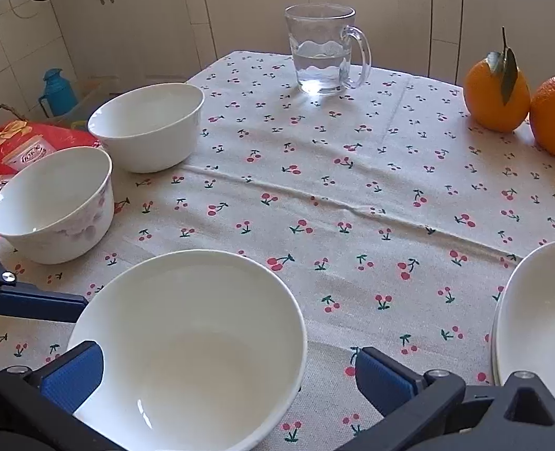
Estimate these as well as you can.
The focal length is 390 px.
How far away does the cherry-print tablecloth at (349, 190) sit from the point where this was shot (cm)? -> Around 31.6 centimetres
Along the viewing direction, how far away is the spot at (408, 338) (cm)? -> Around 21.6 centimetres
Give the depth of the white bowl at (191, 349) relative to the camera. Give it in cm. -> Around 17.3 centimetres
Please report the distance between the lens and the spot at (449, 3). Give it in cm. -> Around 89.2 centimetres
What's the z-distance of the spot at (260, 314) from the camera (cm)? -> Around 16.4 centimetres
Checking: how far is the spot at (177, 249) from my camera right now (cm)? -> Around 28.0 centimetres
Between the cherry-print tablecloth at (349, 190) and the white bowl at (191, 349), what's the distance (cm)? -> Around 19.3 centimetres
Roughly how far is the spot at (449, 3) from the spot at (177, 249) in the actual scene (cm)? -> Around 105.0 centimetres
